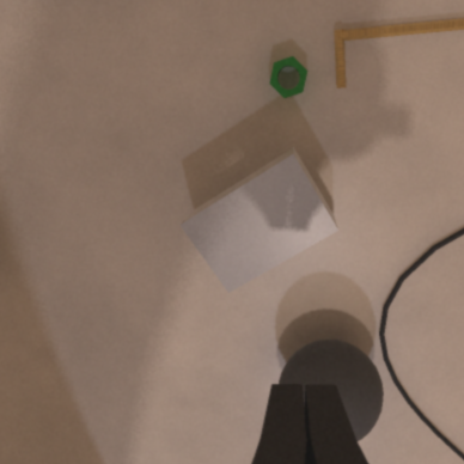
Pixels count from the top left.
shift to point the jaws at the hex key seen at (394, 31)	1.8 in to the right, then 4.2 in up.
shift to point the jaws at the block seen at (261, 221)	0.6 in to the left, then 0.9 in up.
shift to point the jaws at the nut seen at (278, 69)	0.2 in to the left, then 3.6 in up.
